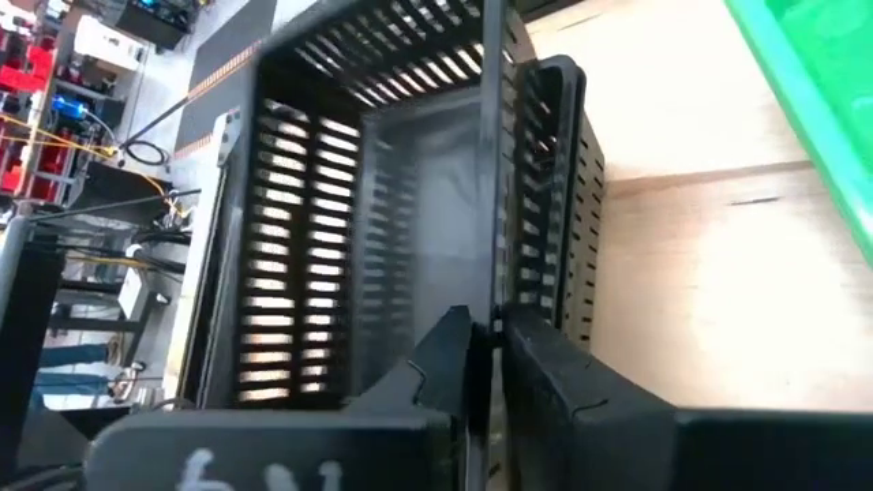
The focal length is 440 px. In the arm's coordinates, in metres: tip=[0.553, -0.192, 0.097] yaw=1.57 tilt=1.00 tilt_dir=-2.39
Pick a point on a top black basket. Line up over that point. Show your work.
Top black basket: at (368, 205)
Spot straight below the gripper: (649, 346)
Offset right in the image ≈ -0.084 m
Offset up in the image ≈ 0.062 m
Image right, in the arm's axes = (cos(yaw), sin(yaw)) = (cos(1.57), sin(1.57)) = (0.001, 1.000)
Image up, in the arm's axes = (-sin(yaw), cos(yaw)) = (-1.000, 0.001)
Move = offset right * image right + offset up * image up = -0.084 * (0.001, 1.000) + 0.062 * (-1.000, 0.001) = (-0.062, -0.084) m
Goal = tip + move = (0.553, -0.192) + (-0.062, -0.084) = (0.491, -0.276) m
Length of the move = sqrt((-0.062)^2 + (-0.084)^2) = 0.104 m
Lined up to begin with (within 0.02 m)? 0.104 >= 0.02, so no
